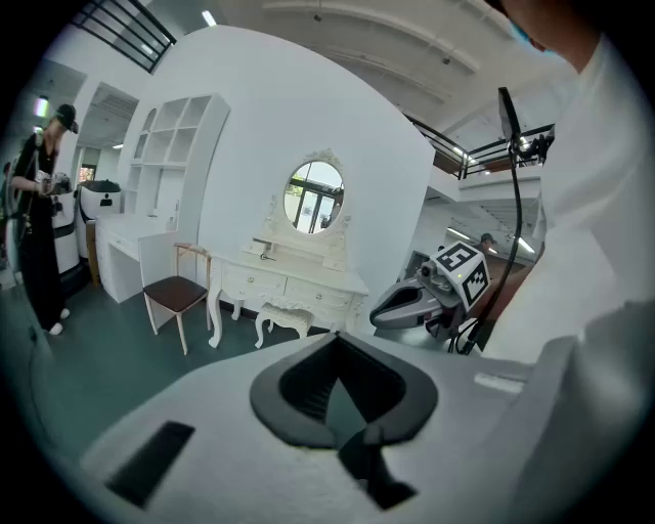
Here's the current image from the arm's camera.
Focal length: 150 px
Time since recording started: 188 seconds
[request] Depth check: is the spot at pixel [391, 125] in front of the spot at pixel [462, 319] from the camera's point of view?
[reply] Nope
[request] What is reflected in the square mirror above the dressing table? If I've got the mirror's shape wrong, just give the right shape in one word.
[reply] Oval
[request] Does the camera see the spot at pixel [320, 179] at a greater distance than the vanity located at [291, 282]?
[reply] Yep
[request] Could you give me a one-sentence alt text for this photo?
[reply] A wide-angle view from a gripper shows a white room with a dressing table, an oval mirror and people standing nearby.
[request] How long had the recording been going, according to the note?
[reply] 188 seconds
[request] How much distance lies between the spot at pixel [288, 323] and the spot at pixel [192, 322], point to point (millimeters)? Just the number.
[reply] 1018
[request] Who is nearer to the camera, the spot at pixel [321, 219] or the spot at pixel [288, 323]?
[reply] spot at pixel [288, 323]
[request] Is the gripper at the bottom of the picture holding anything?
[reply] No, it's empty
